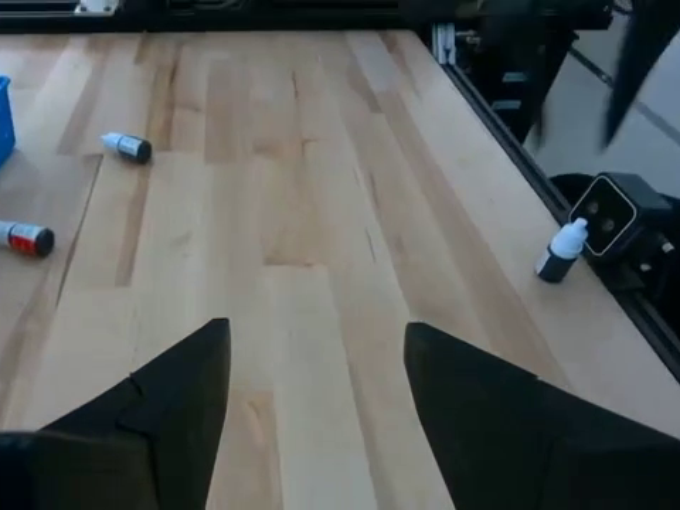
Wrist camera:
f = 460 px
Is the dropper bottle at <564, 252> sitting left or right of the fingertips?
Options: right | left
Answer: right
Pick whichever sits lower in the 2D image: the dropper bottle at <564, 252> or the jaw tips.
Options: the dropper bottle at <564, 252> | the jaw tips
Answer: the jaw tips
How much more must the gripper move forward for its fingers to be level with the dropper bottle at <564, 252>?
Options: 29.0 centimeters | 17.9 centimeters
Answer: 17.9 centimeters
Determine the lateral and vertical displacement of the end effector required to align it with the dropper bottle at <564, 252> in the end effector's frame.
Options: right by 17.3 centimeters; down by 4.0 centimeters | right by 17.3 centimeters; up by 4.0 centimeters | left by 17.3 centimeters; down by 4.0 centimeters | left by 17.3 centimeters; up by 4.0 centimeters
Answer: right by 17.3 centimeters; down by 4.0 centimeters
